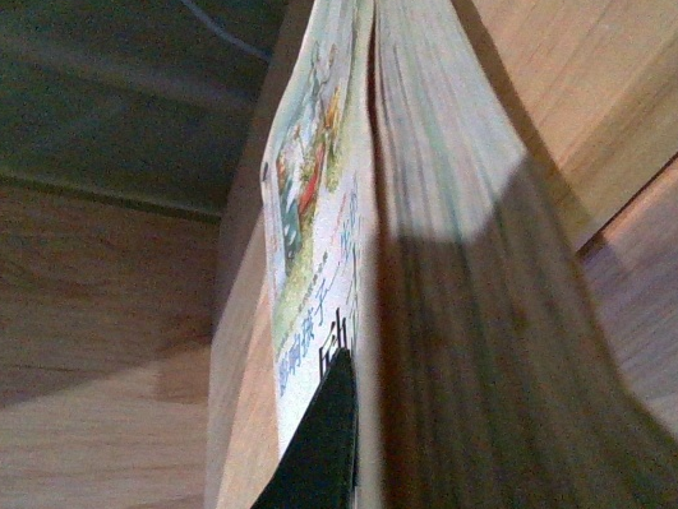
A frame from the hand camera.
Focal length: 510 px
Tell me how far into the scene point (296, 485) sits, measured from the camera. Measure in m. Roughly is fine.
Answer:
0.06 m.
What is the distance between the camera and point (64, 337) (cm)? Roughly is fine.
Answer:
35 cm.
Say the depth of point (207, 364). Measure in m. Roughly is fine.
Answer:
0.37 m.
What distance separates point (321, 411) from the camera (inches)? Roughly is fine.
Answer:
3 in.
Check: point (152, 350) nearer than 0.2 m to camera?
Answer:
No.
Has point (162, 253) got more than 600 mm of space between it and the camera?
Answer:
No.
